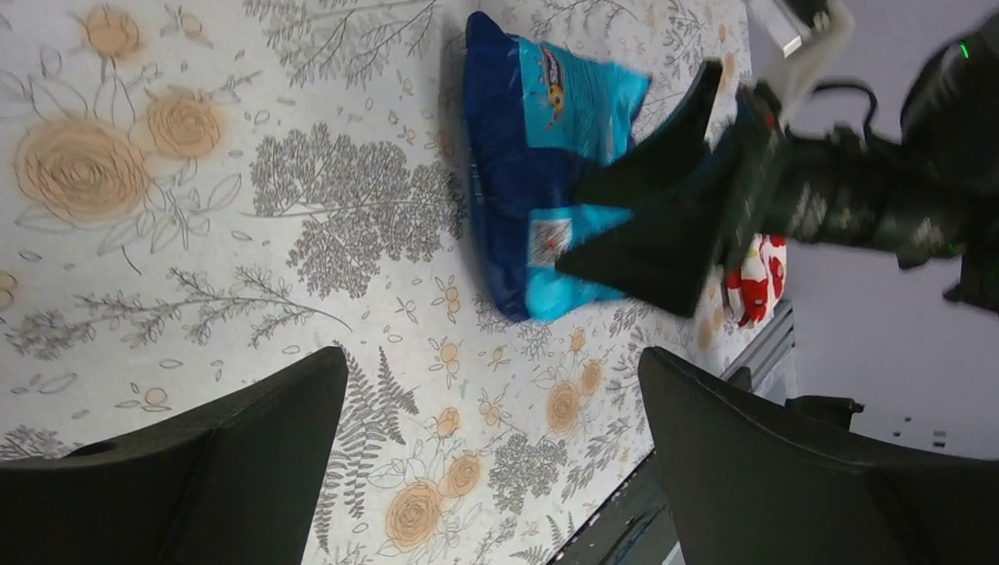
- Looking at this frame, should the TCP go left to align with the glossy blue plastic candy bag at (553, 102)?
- no
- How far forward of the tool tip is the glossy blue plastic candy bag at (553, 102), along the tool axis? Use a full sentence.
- In the pointing direction, the distance still to close between the jaws and the glossy blue plastic candy bag at (553, 102) is 20.0 cm.
